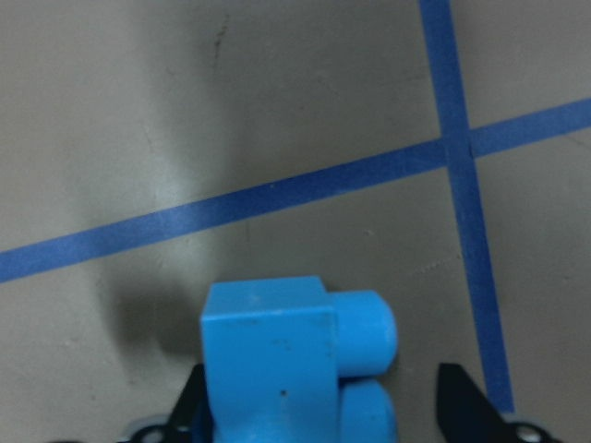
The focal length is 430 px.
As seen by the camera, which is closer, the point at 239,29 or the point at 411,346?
the point at 239,29

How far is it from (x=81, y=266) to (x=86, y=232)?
1.2cm

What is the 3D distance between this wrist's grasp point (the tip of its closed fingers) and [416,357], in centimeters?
3.3

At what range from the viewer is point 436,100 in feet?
0.47

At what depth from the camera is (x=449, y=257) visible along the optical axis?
0.15 m

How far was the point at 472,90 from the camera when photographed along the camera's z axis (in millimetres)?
144

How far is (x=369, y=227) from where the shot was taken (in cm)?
15.0

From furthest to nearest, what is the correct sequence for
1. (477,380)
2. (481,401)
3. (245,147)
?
(477,380)
(245,147)
(481,401)

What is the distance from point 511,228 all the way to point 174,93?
0.12 meters

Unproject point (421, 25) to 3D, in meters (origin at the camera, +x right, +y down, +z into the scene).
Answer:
(0.040, -0.064, 0.139)

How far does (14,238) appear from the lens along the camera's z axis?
0.14 metres

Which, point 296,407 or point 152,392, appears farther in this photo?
point 152,392

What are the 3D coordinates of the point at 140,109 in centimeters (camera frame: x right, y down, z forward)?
(-5.0, -3.6, 13.7)

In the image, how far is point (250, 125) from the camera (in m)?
0.14

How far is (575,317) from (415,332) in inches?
2.48

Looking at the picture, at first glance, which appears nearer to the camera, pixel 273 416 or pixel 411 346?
pixel 273 416

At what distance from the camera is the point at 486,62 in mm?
143

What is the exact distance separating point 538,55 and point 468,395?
113 millimetres

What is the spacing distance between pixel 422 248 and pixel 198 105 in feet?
0.30

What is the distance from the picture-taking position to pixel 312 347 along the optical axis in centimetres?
12.0

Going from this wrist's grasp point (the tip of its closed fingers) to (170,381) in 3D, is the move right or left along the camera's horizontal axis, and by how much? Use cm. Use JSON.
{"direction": "left", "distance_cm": 5.8}

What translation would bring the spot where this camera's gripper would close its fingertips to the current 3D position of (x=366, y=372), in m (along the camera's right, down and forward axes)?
(0.008, -0.012, -0.029)

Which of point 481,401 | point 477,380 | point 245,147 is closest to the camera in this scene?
point 481,401

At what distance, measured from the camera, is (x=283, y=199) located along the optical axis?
0.477 ft

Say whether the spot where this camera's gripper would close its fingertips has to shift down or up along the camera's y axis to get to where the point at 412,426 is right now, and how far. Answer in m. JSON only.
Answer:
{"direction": "down", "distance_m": 0.022}

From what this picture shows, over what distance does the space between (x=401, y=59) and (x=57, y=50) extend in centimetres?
10.8

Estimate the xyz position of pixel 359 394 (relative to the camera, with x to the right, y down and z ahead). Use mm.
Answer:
(20, 55, 137)
